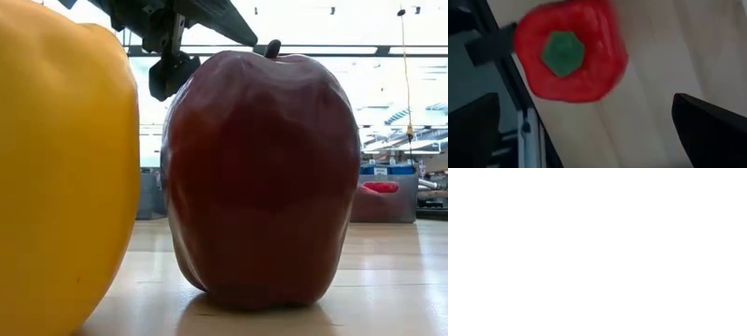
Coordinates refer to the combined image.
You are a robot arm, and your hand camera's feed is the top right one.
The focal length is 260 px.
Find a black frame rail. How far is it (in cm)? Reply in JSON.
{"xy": [494, 45], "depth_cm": 24.1}
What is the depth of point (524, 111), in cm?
26.0
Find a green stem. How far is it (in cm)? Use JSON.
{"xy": [570, 57], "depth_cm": 15.1}
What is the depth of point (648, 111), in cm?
23.1
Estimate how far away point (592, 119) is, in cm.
24.6
